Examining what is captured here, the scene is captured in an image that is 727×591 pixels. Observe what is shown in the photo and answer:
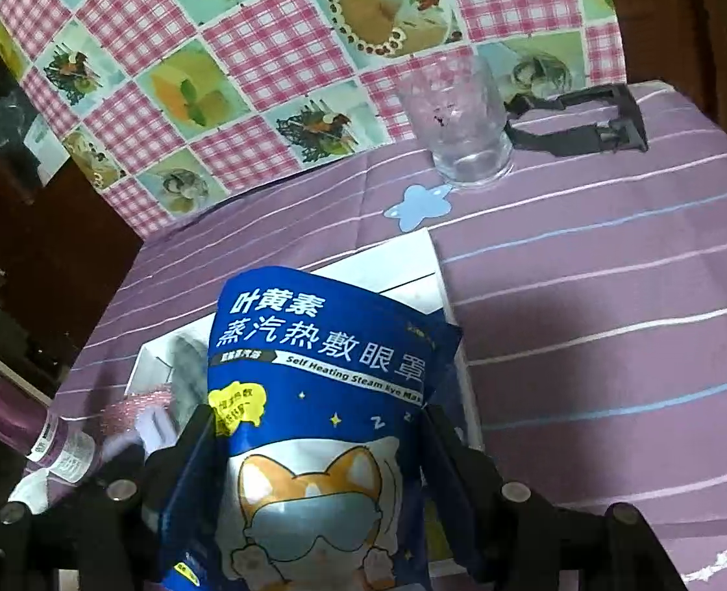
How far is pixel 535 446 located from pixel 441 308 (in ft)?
0.36

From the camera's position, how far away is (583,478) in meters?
0.15

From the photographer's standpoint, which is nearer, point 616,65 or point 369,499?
point 369,499

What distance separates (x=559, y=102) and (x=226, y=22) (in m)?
0.34

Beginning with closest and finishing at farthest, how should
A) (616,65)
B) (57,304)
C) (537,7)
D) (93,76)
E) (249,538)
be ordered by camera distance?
(249,538) → (537,7) → (616,65) → (93,76) → (57,304)

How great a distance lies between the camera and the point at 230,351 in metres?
0.11

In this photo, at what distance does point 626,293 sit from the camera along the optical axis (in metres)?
0.19

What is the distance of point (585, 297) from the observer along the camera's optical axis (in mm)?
208

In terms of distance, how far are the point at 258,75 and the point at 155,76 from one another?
0.13 m

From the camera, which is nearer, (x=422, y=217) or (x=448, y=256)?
(x=448, y=256)

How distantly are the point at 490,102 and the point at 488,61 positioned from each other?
0.401 feet

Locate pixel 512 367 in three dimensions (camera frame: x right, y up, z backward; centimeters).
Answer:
(8.1, -3.8, -20.3)

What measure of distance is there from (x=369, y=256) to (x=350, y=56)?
0.777ft

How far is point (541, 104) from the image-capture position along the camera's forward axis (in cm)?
35.3

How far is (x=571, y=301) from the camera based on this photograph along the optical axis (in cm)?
21.1

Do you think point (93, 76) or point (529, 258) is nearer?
point (529, 258)

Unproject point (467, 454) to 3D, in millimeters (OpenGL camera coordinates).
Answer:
(27, -39, -91)

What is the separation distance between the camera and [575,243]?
0.23 m

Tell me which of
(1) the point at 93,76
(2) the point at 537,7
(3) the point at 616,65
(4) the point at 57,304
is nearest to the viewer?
(2) the point at 537,7

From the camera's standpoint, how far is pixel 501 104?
27.9 cm

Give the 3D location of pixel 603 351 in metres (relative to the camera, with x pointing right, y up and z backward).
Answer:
(0.128, -0.028, -0.182)

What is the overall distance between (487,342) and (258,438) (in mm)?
162

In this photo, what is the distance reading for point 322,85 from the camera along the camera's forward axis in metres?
0.39
